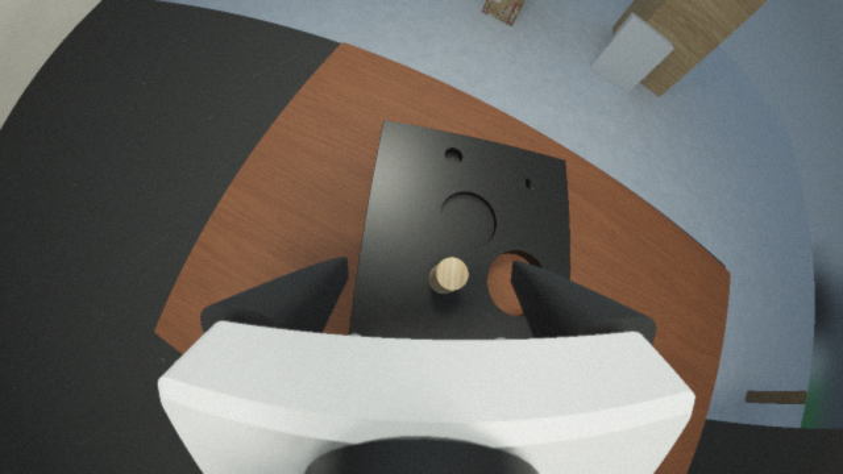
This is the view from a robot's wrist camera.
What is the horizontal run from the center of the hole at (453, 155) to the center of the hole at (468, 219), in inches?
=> 2 inches
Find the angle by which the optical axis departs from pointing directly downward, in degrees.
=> 18°
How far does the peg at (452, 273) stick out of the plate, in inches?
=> 1 inch
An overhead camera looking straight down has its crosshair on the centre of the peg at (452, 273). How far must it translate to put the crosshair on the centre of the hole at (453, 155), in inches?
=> 4 inches
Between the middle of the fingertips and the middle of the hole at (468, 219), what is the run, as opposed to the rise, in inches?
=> 3 inches
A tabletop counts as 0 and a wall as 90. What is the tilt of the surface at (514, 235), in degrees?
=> 0°
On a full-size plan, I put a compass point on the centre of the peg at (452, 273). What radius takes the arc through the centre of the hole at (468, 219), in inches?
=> 2 inches
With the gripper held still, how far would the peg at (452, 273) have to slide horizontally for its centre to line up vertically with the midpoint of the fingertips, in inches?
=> 1 inch
